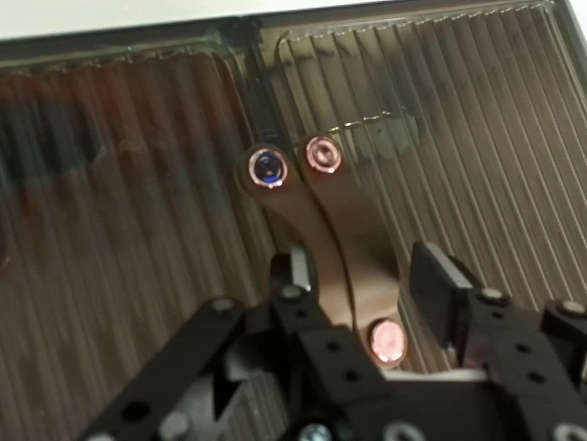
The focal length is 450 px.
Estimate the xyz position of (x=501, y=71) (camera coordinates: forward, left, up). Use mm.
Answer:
(237, -108, 77)

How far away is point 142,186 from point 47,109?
0.137 ft

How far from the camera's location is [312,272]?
0.145 meters

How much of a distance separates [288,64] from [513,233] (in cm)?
13.3

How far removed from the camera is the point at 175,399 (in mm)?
85

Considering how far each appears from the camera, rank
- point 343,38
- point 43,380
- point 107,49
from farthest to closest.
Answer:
point 343,38 → point 107,49 → point 43,380

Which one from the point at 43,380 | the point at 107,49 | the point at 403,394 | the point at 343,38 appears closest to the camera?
the point at 403,394

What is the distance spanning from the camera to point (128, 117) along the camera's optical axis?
166 mm

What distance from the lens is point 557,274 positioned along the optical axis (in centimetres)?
22.4

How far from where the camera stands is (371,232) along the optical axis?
0.160m

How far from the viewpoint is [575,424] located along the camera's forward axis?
0.076 m

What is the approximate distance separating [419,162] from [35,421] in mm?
180

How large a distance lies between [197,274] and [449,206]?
12.0cm

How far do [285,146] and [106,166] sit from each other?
0.229 ft

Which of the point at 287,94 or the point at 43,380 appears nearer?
the point at 43,380

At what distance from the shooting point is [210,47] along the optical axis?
18.2 cm

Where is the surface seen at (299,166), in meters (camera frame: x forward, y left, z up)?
(0.172, -0.002, 0.021)

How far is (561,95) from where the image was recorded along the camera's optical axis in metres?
0.248

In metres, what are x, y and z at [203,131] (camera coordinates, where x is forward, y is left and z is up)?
(0.175, 0.035, 0.035)

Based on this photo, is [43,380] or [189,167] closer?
[43,380]

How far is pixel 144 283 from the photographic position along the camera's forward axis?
6.17 inches

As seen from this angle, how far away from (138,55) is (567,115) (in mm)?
220

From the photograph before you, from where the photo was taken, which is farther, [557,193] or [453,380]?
[557,193]
